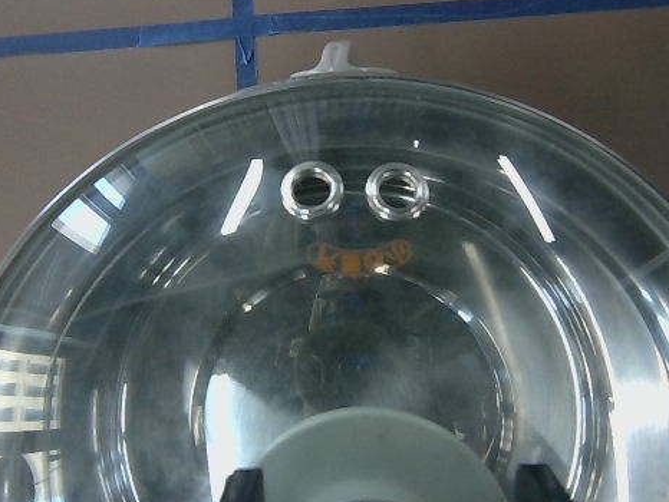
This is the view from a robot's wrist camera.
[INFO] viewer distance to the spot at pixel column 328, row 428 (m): 0.15
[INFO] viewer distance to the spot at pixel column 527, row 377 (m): 0.24
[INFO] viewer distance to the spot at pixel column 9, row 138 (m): 0.32
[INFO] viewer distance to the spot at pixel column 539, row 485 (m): 0.14
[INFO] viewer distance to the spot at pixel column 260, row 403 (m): 0.25
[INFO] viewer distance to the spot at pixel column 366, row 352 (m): 0.25
